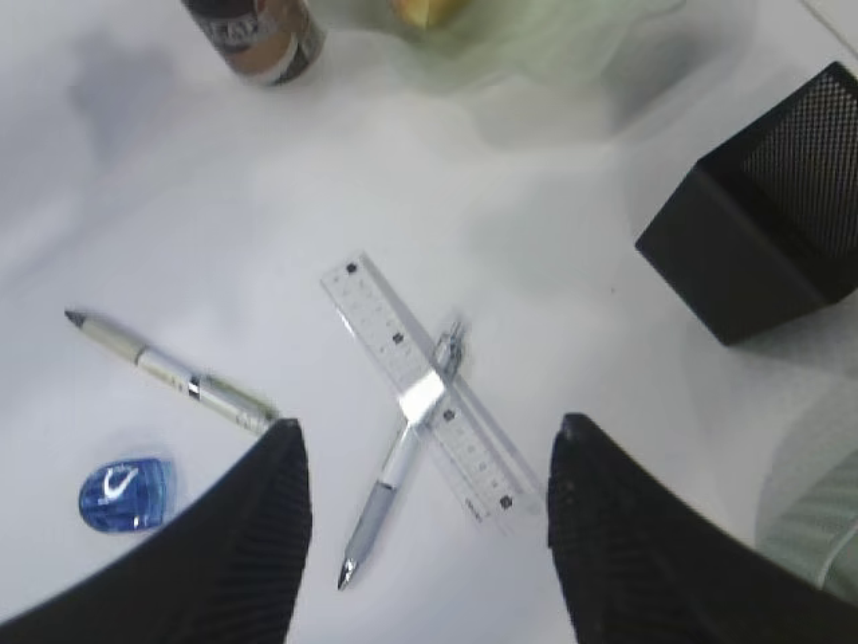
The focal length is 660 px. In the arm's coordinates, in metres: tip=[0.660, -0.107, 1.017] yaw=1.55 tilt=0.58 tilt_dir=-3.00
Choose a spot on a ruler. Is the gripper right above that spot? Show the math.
Ruler: pixel (429, 396)
Going straight down, the gripper lands at: (462, 408)
Offset right in the picture ≈ -0.017 m
Offset up in the picture ≈ 0.006 m
Picture right, in the arm's axes = (cos(yaw), sin(yaw)) = (cos(1.55), sin(1.55)) = (0.021, 1.000)
Picture up, in the arm's axes = (-sin(yaw), cos(yaw)) = (-1.000, 0.021)
Move = offset right · picture right + offset up · picture up = -0.017 · (0.021, 1.000) + 0.006 · (-1.000, 0.021) = (-0.006, -0.017) m
Goal = tip + move = (0.660, -0.107) + (-0.006, -0.017) = (0.654, -0.124) m
Distance to move = √((-0.006)² + (-0.017)²) = 0.018 m
Lined up (within 0.02 m)? 0.018 < 0.02, so yes
